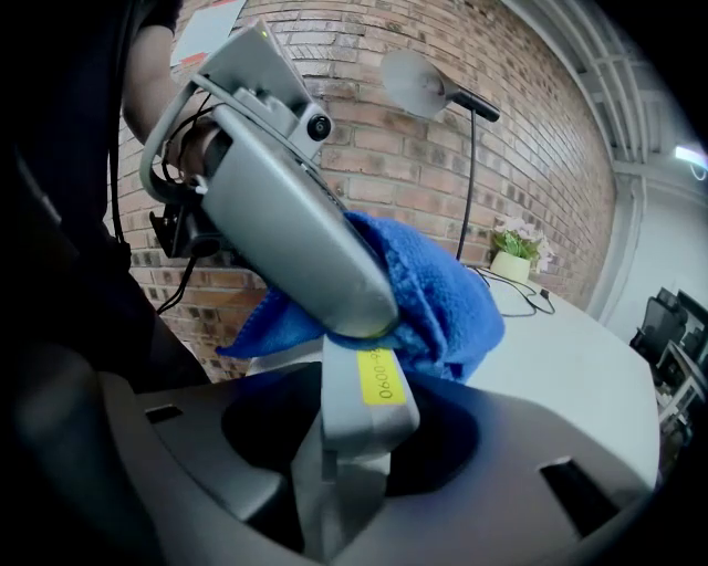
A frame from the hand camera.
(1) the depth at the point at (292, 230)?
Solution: Somewhere near 2.0 in.
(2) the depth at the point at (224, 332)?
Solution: Somewhere near 17.8 in.
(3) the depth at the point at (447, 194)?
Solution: Somewhere near 15.2 in.
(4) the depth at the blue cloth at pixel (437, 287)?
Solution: Somewhere near 2.1 in.
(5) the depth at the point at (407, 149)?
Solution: Somewhere near 13.0 in.
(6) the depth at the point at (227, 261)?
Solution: Somewhere near 14.7 in.
